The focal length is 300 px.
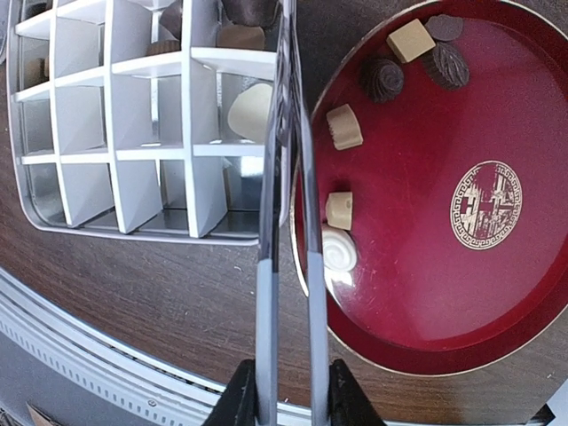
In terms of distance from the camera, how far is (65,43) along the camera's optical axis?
0.123 metres

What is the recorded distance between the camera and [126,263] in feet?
0.736

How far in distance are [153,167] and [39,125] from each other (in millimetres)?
87

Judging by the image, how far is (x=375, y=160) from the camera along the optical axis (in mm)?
190

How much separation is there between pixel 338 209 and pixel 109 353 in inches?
11.05

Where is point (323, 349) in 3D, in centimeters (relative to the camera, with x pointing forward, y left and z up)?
(7.3, -0.9, -3.6)

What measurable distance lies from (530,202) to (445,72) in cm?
13.4

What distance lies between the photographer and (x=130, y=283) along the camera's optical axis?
0.755 ft

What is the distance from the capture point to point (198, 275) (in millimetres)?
224

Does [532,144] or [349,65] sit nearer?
[349,65]

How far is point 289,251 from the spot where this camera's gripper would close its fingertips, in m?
0.125

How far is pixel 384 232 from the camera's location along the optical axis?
205mm

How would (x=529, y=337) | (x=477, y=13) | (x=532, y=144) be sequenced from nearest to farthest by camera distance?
(x=477, y=13), (x=532, y=144), (x=529, y=337)

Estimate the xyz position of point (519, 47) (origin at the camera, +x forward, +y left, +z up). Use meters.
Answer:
(0.157, -0.175, 0.124)

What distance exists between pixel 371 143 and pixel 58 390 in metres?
0.503

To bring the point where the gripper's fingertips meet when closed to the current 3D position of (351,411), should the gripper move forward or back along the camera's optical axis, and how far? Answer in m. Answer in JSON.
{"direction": "back", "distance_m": 0.031}

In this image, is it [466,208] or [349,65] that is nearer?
[349,65]

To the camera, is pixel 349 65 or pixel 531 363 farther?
pixel 531 363

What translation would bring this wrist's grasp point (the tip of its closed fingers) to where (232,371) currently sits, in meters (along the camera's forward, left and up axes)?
(0.162, 0.055, -0.097)

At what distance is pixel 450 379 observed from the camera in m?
0.254

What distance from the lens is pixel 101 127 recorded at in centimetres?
16.5

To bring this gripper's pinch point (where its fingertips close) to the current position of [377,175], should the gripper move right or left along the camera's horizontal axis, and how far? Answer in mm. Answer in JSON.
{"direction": "right", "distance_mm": 57}

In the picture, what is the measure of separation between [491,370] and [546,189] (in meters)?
0.207

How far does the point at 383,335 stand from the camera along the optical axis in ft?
0.759

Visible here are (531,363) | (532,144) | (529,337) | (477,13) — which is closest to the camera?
(477,13)

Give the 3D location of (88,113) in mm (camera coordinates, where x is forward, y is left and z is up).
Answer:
(152, 124, 61)

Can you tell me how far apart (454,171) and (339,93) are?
9.8 cm
